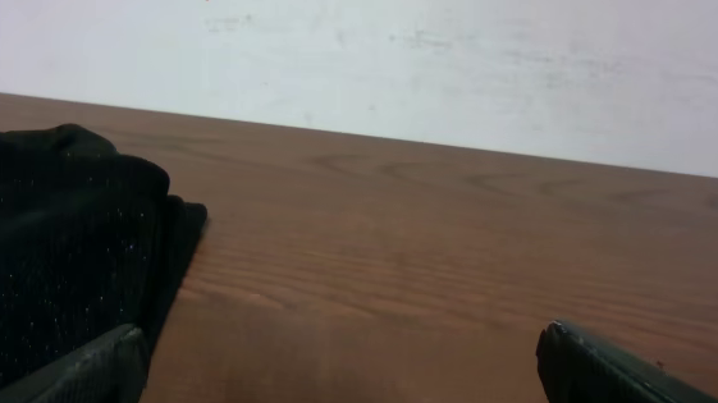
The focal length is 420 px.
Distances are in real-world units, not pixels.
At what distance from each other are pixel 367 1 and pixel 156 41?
29.1 cm

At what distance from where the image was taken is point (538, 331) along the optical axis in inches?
13.05

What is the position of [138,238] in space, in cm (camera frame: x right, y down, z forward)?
(-15.0, 2.5, 27.8)

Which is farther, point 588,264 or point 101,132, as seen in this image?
point 101,132

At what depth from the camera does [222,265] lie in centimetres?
34.9

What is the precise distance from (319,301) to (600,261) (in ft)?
0.95

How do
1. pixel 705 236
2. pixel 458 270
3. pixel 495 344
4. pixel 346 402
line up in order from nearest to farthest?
pixel 346 402, pixel 495 344, pixel 458 270, pixel 705 236

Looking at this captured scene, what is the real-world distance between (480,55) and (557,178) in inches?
7.79

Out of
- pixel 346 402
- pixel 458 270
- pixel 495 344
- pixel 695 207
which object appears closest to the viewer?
pixel 346 402

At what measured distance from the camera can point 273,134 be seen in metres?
0.58

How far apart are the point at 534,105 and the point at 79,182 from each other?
555 millimetres

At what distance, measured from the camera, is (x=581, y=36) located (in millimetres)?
545

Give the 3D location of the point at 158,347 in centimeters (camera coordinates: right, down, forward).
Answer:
(-13.5, 9.8, 27.4)

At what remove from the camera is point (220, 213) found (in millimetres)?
410

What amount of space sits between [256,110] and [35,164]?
13.34 inches

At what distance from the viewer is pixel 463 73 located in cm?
57.2

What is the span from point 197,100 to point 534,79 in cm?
47.6

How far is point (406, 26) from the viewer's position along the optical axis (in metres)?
0.54

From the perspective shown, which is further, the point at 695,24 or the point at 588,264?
the point at 695,24

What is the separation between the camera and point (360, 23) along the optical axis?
1.769 feet

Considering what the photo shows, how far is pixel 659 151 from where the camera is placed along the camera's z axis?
2.062 feet

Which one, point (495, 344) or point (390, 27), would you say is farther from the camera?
point (390, 27)

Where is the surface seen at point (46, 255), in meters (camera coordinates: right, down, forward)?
(-0.185, 0.032, 0.238)
